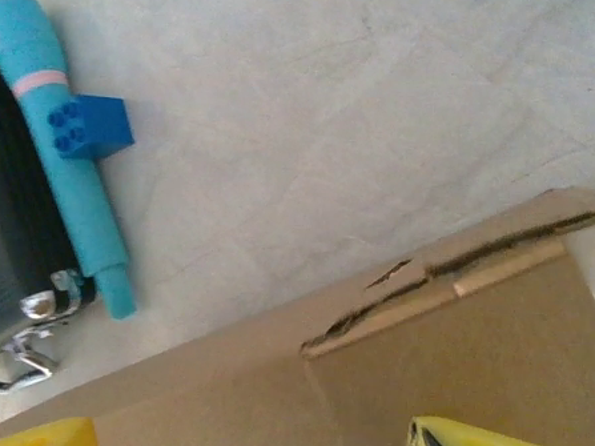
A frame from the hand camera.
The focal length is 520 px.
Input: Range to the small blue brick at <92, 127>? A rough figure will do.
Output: From where the picture was taken, the small blue brick at <92, 127> is about 13 inches away.
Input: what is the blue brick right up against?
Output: the blue brick is right up against the teal marker-like thing.
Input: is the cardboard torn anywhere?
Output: yes, the cardboard has a torn part on the right side.
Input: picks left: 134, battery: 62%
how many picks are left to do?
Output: there are 134 picks left.
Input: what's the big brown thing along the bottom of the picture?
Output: a piece of cardboard
